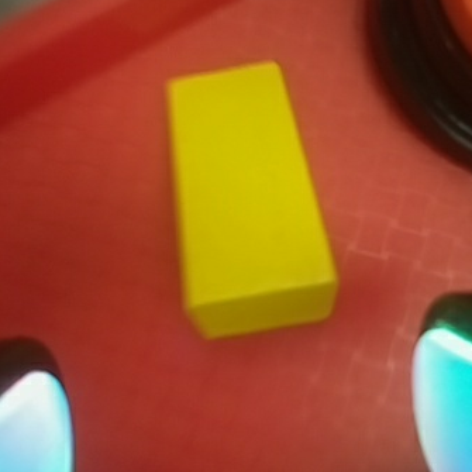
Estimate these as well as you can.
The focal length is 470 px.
Is the wedge more than 16 mm in width?
A) No
B) Yes
B
I need the length of the wedge.
A) 63 mm
B) 127 mm
C) 31 mm
A
